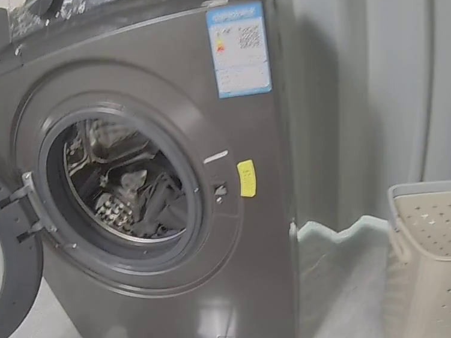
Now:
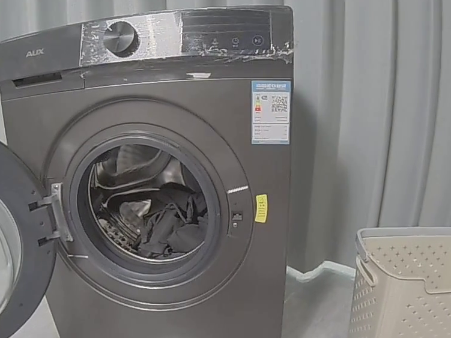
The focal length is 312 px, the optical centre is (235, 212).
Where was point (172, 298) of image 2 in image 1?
[168, 283]
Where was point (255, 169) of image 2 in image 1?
[231, 129]
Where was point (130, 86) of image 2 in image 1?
[67, 51]
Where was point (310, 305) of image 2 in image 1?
[343, 270]
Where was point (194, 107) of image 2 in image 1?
[143, 61]
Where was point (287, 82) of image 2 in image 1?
[256, 5]
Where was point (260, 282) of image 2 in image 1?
[261, 264]
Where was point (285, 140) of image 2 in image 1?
[265, 85]
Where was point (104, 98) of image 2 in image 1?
[45, 72]
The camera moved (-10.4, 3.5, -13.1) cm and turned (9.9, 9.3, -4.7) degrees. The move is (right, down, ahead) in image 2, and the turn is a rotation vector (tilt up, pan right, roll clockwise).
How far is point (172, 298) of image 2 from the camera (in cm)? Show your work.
Match in image 1: (168, 283)
Lens distortion: small
Corrected for the turn = (168, 283) rotated by (-9.9, -9.3, 4.7) degrees = (98, 340)
Parallax in x = 98 - 172 = -74 px
Pixels from centre = 98 - 235 = -137 px
Depth = (focal length * move right - pixels from centre * move ahead) / parallax = (312 * (-10.4) - (-137) * (-13.1)) / (-74) = (-3244.8 - 1794.7) / (-74) = -5039.5 / (-74) = 68.1 cm
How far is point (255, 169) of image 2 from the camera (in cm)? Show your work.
Match in image 1: (231, 129)
Lens distortion: small
Corrected for the turn = (231, 129) rotated by (-9.9, -9.3, 4.7) degrees = (185, 182)
Parallax in x = 185 - 255 = -70 px
Pixels from centre = 185 - 235 = -50 px
Depth = (focal length * move right - pixels from centre * move ahead) / parallax = (312 * (-10.4) - (-50) * (-13.1)) / (-70) = (-3244.8 - 655) / (-70) = -3899.8 / (-70) = 55.7 cm
